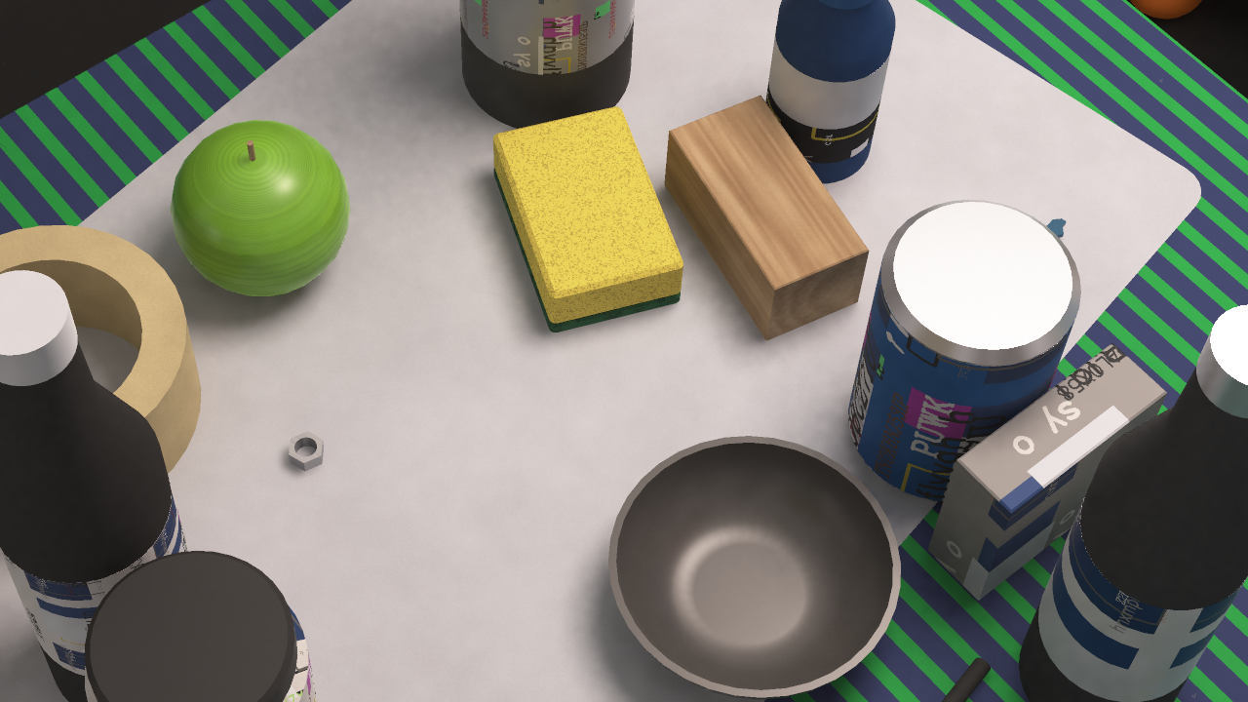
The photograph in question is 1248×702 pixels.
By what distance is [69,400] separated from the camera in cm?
69.0

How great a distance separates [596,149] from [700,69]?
8.8cm

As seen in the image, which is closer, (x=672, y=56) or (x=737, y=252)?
(x=737, y=252)

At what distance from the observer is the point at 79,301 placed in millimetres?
923

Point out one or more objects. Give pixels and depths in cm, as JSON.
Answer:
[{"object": "box", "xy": [1037, 470], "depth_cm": 83.5}, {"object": "bowl", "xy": [754, 567], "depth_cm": 88.5}]

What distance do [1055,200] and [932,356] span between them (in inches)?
7.75

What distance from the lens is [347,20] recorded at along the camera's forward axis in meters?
1.033

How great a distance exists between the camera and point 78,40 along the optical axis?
1316mm

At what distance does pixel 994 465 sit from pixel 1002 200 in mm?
192

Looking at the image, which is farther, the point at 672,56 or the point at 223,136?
the point at 672,56

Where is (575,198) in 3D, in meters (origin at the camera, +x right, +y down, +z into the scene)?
(-0.020, -0.064, 0.948)

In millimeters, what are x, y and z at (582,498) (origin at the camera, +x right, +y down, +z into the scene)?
(-16, 59, 904)

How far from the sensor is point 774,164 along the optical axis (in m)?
0.948

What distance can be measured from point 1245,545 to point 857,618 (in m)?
0.176

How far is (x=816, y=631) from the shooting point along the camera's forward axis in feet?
2.858

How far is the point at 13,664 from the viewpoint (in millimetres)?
856

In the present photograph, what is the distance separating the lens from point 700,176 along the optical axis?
94.4 centimetres
